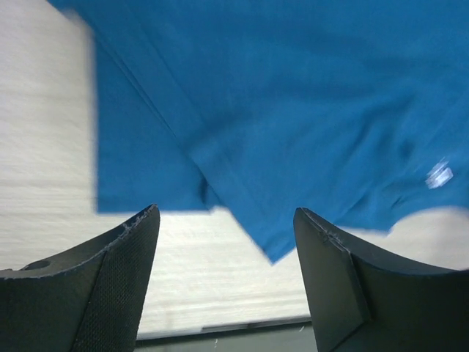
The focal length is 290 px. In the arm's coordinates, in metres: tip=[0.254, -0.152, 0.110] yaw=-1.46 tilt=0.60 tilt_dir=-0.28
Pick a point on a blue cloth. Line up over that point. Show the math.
Blue cloth: pixel (261, 109)
Spot straight below the gripper: (199, 161)
Error right in the picture ≈ 0.053 m
Error up in the picture ≈ 0.041 m
Picture right, in the arm's axes = (cos(yaw), sin(yaw)) = (cos(-1.46), sin(-1.46)) = (0.111, -0.994)
Picture up, in the arm's axes = (-sin(yaw), cos(yaw)) = (0.994, 0.111)
Move = error right * picture right + error up * picture up = 0.053 * (0.111, -0.994) + 0.041 * (0.994, 0.111) = (0.047, -0.048) m
Goal = tip + move = (0.254, -0.152) + (0.047, -0.048) = (0.301, -0.200) m
Length of the move = sqrt(0.047^2 + (-0.048)^2) = 0.067 m
Lined up before moving (within 0.02 m)? 0.067 >= 0.02, so no
